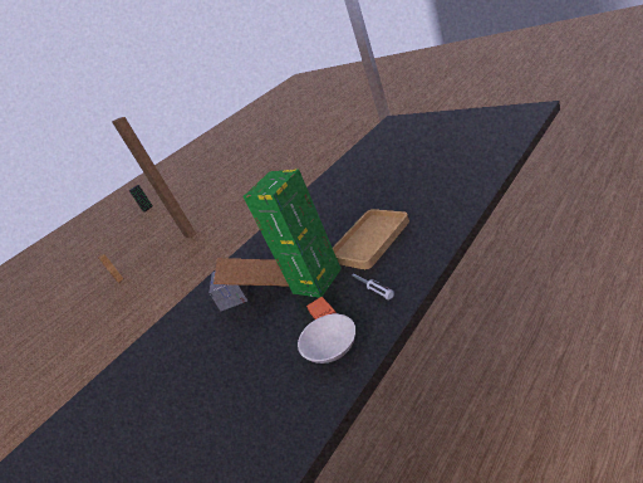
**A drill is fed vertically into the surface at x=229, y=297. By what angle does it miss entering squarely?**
90 deg.

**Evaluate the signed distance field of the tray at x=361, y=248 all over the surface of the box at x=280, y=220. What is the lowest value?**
1.2cm.

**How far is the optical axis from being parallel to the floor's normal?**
59 deg.

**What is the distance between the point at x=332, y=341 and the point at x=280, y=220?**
22.1cm.

